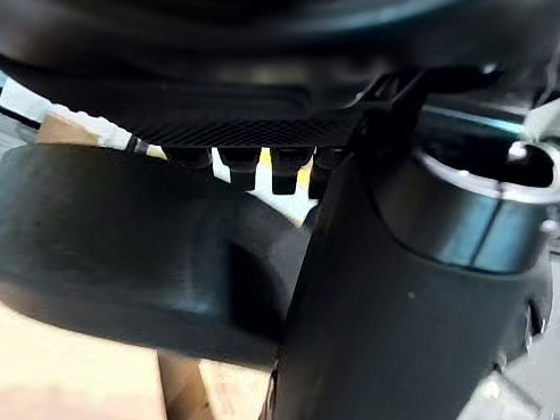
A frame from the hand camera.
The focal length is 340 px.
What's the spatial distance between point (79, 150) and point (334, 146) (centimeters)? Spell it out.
eight centimetres
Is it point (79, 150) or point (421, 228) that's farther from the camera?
point (79, 150)
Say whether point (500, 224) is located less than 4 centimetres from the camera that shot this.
no
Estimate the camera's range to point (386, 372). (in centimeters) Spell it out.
eight centimetres
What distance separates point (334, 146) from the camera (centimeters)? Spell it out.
eight centimetres
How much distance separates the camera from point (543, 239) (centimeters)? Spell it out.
six centimetres
